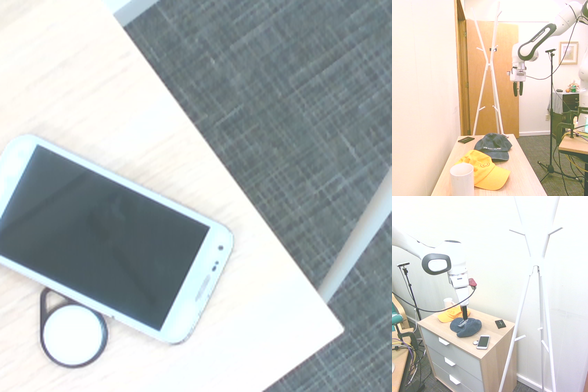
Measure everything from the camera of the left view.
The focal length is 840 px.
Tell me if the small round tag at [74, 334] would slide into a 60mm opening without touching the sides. Yes
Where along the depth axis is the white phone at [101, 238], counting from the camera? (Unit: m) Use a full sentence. Along the camera's viewing axis, the white phone at [101, 238] is 0.432m out.
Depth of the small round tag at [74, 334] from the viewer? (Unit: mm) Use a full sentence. The estimated depth of the small round tag at [74, 334] from the camera is 437mm.
